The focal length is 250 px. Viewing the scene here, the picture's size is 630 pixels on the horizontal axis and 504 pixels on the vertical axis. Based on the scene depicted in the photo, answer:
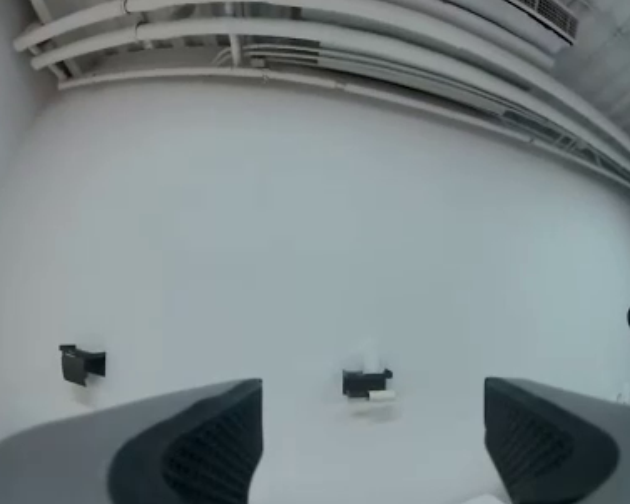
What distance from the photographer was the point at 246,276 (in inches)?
37.73

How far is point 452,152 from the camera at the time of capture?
1193 mm

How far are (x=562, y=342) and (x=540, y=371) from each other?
0.795ft

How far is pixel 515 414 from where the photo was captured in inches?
2.01

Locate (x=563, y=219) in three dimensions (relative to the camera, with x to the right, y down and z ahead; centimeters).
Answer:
(157.6, -23.6, 112.1)

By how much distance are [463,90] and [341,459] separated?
1.893 metres

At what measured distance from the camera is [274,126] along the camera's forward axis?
1175 mm

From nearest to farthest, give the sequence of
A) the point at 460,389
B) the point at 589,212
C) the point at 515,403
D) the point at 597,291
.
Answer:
1. the point at 515,403
2. the point at 460,389
3. the point at 597,291
4. the point at 589,212

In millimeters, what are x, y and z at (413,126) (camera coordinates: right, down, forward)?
(511, -705, 1229)

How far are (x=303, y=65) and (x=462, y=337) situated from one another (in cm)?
162.9

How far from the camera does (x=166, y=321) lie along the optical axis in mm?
897

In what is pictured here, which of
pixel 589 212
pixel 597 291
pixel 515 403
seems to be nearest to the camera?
pixel 515 403

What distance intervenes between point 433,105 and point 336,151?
0.624 metres

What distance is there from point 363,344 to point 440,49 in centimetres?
141.0

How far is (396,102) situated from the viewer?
3.916 ft

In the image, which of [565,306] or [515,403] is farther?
[565,306]

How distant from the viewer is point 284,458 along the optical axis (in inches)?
29.99

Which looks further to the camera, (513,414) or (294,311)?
(294,311)

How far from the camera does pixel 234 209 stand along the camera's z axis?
1.038 m

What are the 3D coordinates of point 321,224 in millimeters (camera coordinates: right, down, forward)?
(25, -112, 1031)

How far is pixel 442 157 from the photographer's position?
1.176 meters

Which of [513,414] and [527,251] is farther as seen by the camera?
[527,251]

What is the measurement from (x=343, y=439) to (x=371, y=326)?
1.445 feet
